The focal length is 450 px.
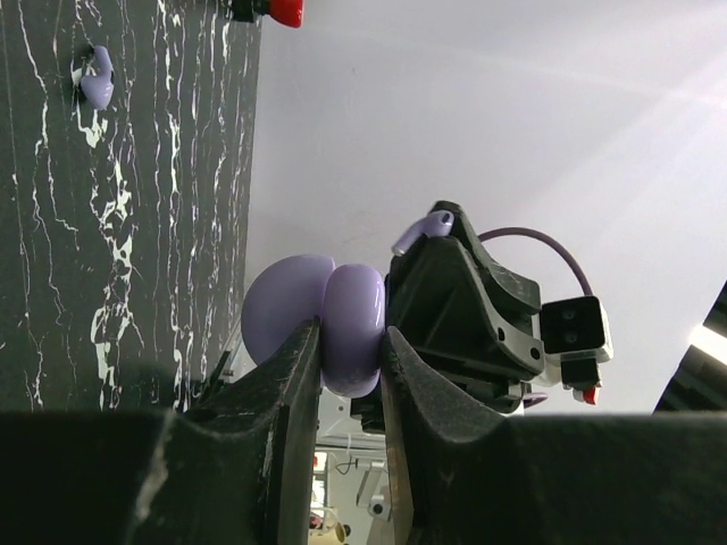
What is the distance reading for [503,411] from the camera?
29.2cm

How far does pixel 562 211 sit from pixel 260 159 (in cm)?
56.0

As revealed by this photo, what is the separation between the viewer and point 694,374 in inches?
87.77

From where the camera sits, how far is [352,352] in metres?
0.135

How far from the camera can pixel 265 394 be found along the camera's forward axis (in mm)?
86

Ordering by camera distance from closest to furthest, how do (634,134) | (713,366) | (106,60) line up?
(106,60)
(634,134)
(713,366)

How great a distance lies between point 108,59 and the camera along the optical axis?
22.0cm

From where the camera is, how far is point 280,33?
0.718 meters

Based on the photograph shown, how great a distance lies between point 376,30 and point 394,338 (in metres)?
0.733

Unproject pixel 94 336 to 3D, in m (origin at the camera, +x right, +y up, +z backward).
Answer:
(-0.152, -0.036, -0.259)

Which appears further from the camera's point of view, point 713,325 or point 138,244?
point 713,325

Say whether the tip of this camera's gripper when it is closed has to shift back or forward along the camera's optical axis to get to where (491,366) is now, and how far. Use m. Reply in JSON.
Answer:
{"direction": "forward", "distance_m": 0.115}

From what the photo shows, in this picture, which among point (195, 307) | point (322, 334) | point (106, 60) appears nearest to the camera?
point (322, 334)

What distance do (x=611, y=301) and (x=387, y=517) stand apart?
2.284 feet

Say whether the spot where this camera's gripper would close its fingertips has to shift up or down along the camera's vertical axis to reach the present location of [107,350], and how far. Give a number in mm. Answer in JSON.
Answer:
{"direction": "down", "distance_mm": 28}

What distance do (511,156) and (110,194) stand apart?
0.700m

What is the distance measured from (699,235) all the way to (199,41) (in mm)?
934

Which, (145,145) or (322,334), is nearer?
(322,334)

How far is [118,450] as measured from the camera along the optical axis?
33 millimetres

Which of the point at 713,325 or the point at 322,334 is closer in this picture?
the point at 322,334

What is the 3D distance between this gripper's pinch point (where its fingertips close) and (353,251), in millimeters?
695

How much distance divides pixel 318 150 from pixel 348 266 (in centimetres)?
67.0

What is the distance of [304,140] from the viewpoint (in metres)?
0.771

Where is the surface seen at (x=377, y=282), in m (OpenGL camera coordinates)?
(0.007, -0.002, -0.145)

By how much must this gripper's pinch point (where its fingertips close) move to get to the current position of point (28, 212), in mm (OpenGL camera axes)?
(-137, 46, -38)

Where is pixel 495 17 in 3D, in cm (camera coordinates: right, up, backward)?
(23.3, 42.7, -72.9)

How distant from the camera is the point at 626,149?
0.793 meters
